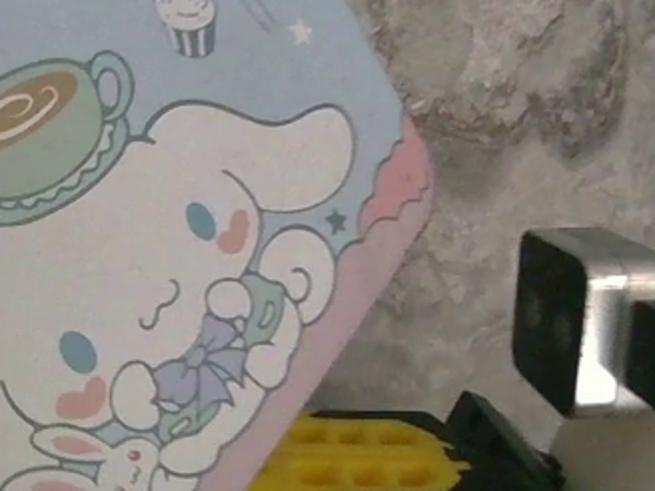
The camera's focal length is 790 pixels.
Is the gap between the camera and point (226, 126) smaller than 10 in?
yes
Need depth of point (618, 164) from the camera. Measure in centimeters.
approximately 43.7 cm
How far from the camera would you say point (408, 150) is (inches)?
approximately 7.6 in
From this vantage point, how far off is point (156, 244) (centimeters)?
approximately 14.1 cm
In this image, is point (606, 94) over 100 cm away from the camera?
no
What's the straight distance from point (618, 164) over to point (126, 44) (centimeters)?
approximately 35.5 cm
